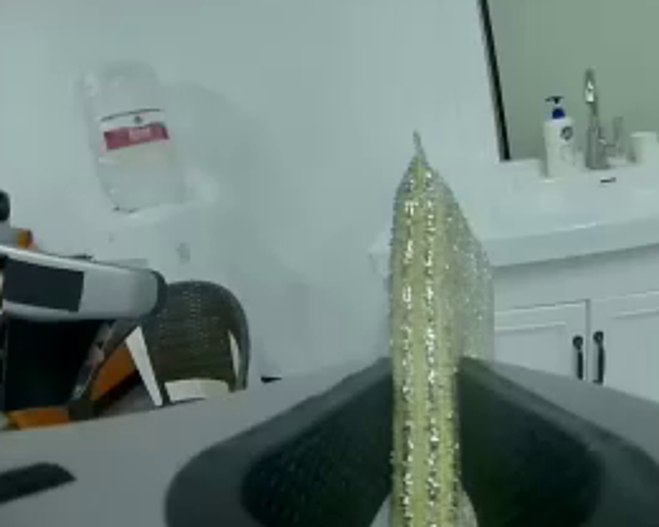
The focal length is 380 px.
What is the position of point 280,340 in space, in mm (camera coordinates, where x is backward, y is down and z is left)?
(-1451, 280, 181)

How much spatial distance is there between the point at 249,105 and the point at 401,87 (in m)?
0.492

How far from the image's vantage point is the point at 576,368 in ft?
1.940

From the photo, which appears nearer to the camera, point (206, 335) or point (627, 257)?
point (627, 257)

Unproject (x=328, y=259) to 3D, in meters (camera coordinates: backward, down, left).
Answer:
(-1.241, -0.011, 0.005)

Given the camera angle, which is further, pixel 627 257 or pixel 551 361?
pixel 551 361

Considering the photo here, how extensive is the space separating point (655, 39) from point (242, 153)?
1355mm

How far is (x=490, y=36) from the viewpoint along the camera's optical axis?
0.916 metres

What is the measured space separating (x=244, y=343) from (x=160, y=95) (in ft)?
2.874

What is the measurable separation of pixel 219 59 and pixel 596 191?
118.6cm

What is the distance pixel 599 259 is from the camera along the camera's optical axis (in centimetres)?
49.6

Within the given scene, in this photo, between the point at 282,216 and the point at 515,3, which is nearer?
the point at 515,3

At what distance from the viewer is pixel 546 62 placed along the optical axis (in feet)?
2.880

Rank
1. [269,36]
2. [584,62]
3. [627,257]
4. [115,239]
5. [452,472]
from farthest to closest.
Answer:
[115,239] → [269,36] → [584,62] → [627,257] → [452,472]

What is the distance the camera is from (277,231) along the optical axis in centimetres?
127.8

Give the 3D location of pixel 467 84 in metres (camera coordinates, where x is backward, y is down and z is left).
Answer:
(-0.872, -0.463, -0.349)

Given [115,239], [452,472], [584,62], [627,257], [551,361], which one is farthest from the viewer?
[115,239]

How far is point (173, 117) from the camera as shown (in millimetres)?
1275

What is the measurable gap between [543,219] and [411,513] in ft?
2.904

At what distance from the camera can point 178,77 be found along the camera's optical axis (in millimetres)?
1219

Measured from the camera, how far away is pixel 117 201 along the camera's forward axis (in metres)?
1.170

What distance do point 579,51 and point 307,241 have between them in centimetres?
103.2

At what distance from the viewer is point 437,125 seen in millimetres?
947
